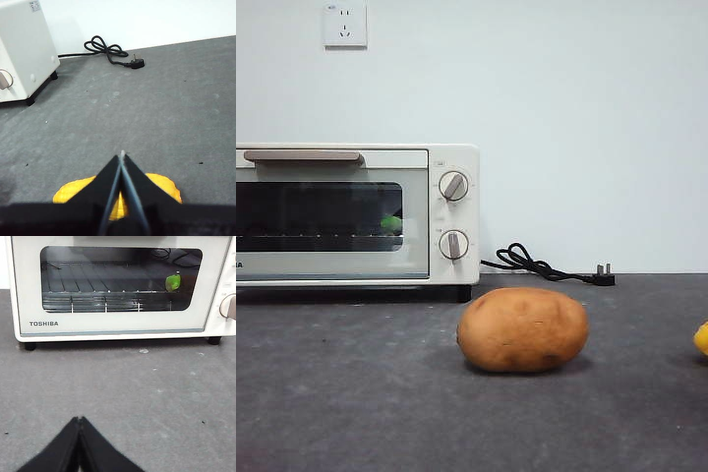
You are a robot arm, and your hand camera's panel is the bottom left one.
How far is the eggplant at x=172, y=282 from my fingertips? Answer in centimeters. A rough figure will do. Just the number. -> 34
